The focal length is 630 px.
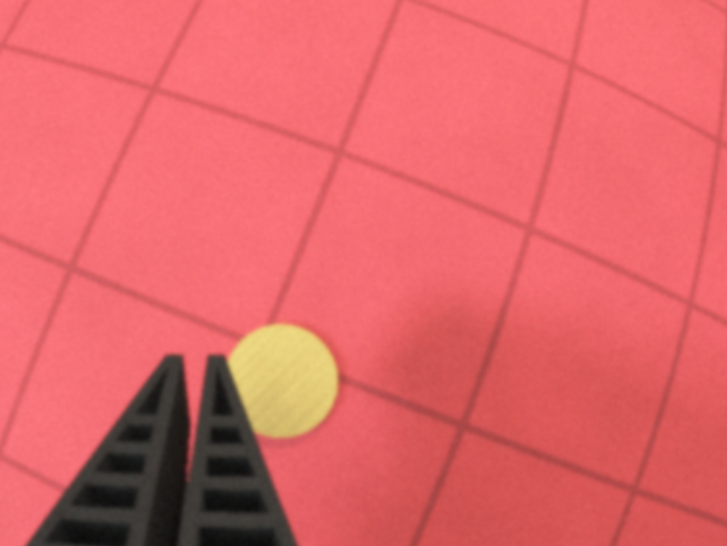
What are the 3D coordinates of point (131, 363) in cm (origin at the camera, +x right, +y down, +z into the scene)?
(-5.0, 1.9, 12.8)

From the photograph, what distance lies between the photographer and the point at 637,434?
13.6 centimetres

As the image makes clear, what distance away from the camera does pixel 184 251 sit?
0.133 meters

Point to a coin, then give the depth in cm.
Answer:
(284, 379), 12.8 cm

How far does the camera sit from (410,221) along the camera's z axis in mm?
139

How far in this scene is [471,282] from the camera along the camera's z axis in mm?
138

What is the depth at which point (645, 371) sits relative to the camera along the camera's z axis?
13.9 cm

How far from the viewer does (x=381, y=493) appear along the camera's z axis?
0.128 metres

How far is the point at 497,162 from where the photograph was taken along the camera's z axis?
14.4 cm

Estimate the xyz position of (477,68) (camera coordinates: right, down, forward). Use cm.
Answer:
(2.9, -5.0, 14.8)

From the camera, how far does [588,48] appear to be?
15.2 centimetres
